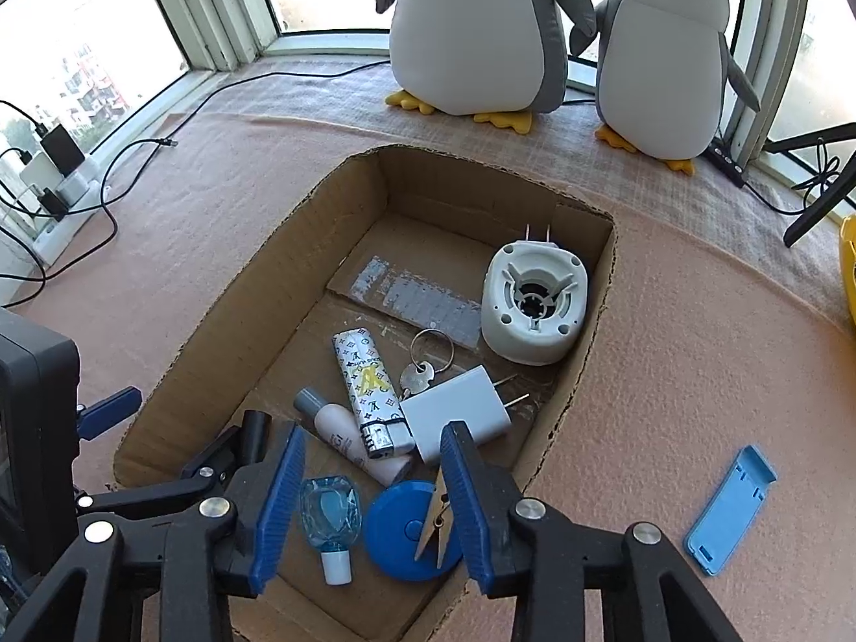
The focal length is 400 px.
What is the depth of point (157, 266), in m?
0.325
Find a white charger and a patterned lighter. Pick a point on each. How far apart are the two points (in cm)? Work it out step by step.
White charger: at (461, 410), depth ≈ 18.7 cm
Patterned lighter: at (367, 391), depth ≈ 20.4 cm
Gap in the image plane ≈ 4.6 cm
Depth gap = 20.4 - 18.7 = 1.7 cm
Distance = sqrt(gap in the image plane^2 + depth gap^2) = sqrt(4.6^2 + 1.7^2) = 4.9 cm
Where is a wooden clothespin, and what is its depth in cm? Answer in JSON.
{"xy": [435, 521], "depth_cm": 15.7}
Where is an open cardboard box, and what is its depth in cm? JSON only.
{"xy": [214, 326], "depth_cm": 20.5}
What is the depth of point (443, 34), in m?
0.279
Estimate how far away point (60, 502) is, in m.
0.093
